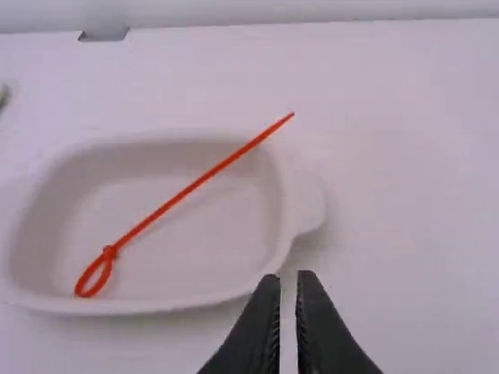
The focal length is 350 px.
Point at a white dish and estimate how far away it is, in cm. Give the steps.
Pixel: (206, 253)
Edges: (8, 229), (322, 219)
Size in the image = sqrt((322 - 8)**2 + (229 - 219)**2) = 314 px
Actual size ~ 21.3 cm
Distance = focal length * actual size / size in the image = 350 * 21.3 / 314 = 23.7 cm
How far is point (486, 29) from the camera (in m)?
0.483
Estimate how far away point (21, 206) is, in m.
0.245
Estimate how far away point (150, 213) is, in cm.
28.8
